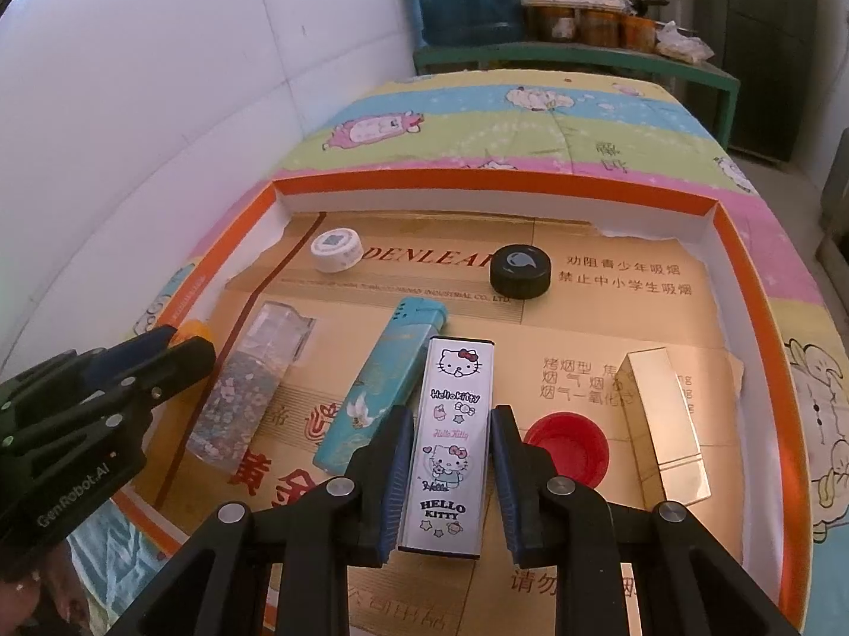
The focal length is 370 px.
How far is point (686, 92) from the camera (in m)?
1.475
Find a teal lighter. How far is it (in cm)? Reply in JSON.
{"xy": [389, 374], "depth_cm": 13.8}
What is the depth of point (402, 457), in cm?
10.0
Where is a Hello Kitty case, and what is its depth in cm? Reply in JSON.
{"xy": [442, 521], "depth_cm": 9.9}
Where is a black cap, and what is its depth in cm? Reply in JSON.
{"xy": [518, 267], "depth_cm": 16.8}
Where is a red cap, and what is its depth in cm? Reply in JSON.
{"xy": [577, 447], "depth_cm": 11.9}
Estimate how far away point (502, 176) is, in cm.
19.8
